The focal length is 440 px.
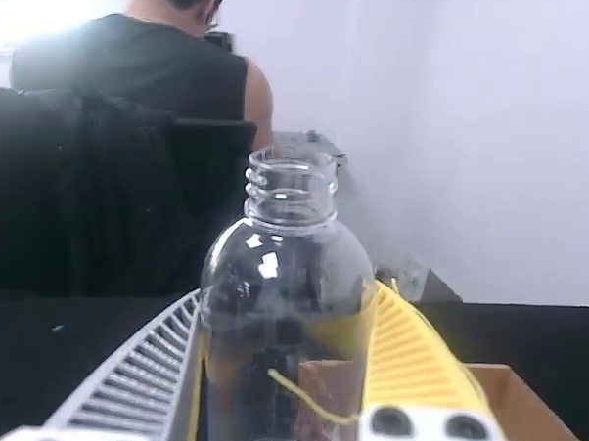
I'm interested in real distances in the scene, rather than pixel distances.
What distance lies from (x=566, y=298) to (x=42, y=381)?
3.332 feet

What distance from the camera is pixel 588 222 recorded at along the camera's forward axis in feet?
3.064

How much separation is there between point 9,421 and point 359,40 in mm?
1856

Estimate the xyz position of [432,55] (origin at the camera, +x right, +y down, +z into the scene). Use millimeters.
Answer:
(475, -568, 1547)

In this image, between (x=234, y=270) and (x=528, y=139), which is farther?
(x=528, y=139)

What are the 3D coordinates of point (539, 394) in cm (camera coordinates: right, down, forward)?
(21.7, 15.5, 40.5)

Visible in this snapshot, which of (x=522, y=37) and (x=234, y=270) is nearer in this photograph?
(x=234, y=270)

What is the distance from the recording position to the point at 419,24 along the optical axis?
163.2 cm

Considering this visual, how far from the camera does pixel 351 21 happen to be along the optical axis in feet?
6.209

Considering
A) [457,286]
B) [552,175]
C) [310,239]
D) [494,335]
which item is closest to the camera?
[310,239]

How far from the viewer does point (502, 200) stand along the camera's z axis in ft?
3.914

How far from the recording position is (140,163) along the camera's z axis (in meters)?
0.543

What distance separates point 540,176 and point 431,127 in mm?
544

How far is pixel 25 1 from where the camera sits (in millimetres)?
1857

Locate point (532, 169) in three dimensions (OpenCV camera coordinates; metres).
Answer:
(0.570, -0.122, 1.089)

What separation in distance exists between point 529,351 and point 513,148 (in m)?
0.817

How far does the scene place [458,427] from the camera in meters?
0.079

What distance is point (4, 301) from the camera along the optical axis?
451 mm

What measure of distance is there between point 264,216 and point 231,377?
39 mm

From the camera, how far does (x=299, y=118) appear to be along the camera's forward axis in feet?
6.528

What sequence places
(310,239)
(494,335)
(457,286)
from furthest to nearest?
(457,286)
(494,335)
(310,239)

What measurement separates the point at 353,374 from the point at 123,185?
0.494 meters
